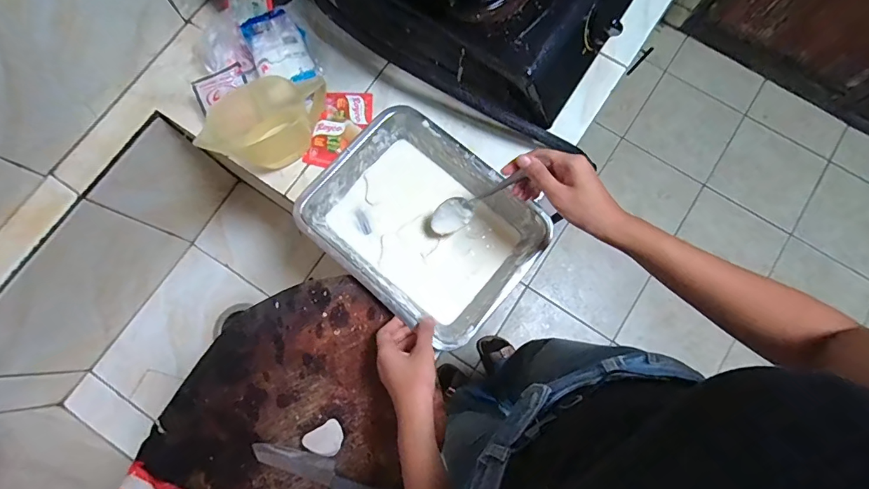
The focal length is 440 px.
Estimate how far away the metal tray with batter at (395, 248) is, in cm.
57.5
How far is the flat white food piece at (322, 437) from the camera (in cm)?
50.6
